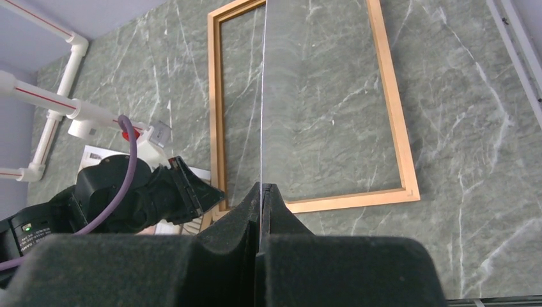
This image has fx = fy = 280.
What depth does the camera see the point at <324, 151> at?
461 millimeters
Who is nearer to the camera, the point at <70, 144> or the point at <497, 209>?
The point at <497, 209>
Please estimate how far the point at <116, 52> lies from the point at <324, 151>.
620 millimeters
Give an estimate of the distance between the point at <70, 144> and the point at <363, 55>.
742 millimeters
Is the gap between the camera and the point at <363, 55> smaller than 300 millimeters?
No
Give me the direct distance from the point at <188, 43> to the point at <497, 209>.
645 millimeters
